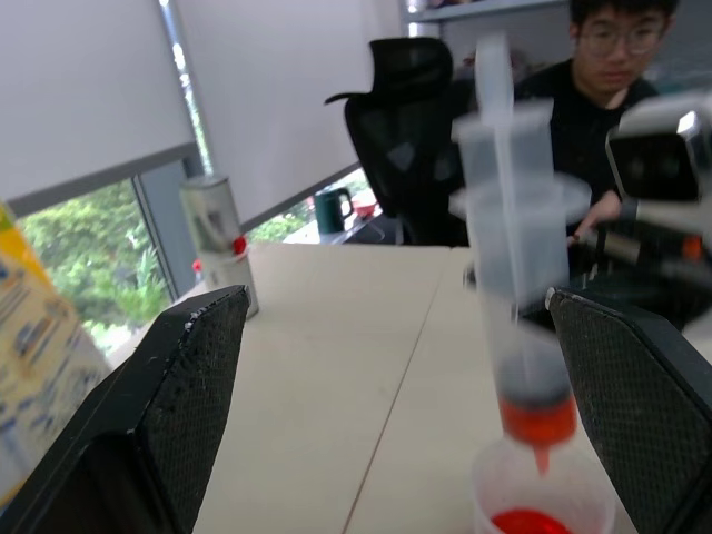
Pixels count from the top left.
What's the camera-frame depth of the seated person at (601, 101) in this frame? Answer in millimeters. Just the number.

926

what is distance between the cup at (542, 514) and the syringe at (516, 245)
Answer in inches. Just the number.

7.5

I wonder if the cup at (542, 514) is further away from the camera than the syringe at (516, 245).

Yes

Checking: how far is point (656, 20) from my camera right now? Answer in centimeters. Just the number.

83.2

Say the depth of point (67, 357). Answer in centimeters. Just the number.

34.3

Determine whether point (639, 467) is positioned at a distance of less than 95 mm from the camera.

Yes

